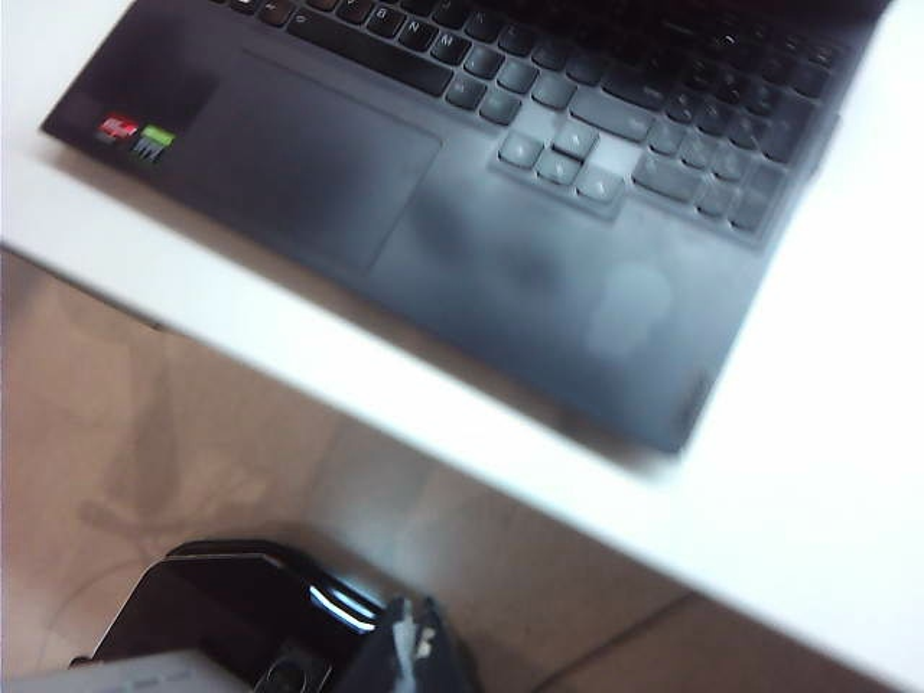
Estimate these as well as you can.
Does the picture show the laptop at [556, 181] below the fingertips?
No.

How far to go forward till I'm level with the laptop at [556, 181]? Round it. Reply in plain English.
The fingertips would draw even with the laptop at [556, 181] after a forward move of 10 inches.

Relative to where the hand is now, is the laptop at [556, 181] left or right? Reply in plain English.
In this image, the laptop at [556, 181] sits on the gripper's right.

